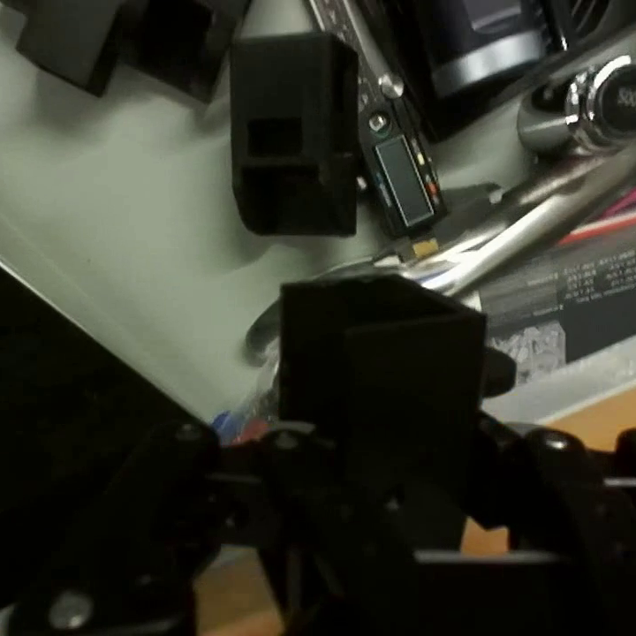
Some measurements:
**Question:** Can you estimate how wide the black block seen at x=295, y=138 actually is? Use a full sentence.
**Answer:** Side to side, the width of the black block seen at x=295, y=138 is about 5.4 cm.

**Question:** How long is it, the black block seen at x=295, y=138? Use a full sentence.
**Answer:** The estimated length of the black block seen at x=295, y=138 is 8.3 cm.

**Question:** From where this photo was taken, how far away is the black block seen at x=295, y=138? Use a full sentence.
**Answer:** Along the camera's viewing axis, the black block seen at x=295, y=138 is 26.8 cm out.

